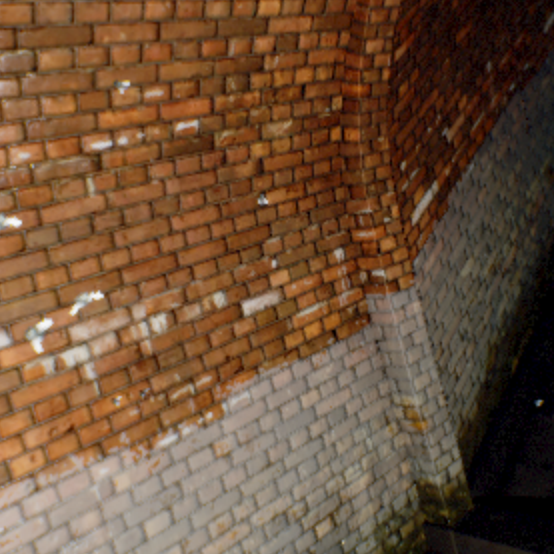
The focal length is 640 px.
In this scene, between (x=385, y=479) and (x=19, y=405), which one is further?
(x=385, y=479)

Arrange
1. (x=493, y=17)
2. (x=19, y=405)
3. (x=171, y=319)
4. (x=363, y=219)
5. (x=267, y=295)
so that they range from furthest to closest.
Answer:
(x=493, y=17) > (x=363, y=219) > (x=267, y=295) > (x=171, y=319) > (x=19, y=405)

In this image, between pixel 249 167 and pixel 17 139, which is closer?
pixel 17 139

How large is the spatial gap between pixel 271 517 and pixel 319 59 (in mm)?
2559

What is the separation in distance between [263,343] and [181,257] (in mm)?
708

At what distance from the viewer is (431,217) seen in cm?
460

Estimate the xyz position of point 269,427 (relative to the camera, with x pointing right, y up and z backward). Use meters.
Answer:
(-0.04, -0.83, -3.62)

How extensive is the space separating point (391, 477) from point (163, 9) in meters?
3.08

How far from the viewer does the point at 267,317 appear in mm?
3648

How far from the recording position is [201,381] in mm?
3378

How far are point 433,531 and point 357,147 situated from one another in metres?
2.54

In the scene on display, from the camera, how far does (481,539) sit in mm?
3911

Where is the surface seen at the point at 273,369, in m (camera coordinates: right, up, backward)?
(-0.01, -0.51, -3.66)

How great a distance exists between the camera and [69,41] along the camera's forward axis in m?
2.59

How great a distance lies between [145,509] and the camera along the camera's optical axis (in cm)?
316

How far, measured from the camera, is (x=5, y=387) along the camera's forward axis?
2796mm

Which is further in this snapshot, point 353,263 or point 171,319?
point 353,263

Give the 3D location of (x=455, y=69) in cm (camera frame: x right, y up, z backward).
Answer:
(139, 162, -485)

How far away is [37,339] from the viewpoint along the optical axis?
0.61m

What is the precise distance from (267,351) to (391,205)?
1221 millimetres

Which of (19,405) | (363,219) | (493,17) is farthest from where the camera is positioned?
(493,17)

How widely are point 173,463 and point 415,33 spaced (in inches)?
125

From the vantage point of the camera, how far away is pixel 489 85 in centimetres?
518
